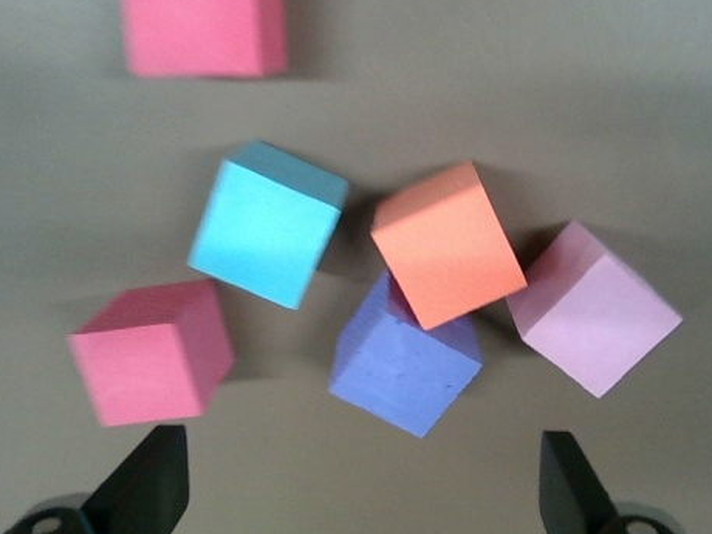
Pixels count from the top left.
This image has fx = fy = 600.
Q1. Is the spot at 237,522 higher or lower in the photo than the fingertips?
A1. The spot at 237,522 is lower in the photo.

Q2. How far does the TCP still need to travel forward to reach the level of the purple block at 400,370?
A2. Something like 15.7 centimeters.

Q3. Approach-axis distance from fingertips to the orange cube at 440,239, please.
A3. About 13.6 centimeters, forward only.

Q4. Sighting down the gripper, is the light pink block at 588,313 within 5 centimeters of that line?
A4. no

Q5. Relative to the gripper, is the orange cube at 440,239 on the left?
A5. no

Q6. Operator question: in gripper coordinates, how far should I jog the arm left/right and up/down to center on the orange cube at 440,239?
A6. The in-plane displacement from the gripper axis to the orange cube at 440,239 amounts to 2.9 centimeters right and 4.8 centimeters up.

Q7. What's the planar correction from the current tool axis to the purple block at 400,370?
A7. The gripper should go 0.9 centimeters right and 2.5 centimeters down.

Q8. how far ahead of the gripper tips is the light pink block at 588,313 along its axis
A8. I'd say 14.7 centimeters.

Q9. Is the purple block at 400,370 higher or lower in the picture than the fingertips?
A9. The purple block at 400,370 is higher in the picture.

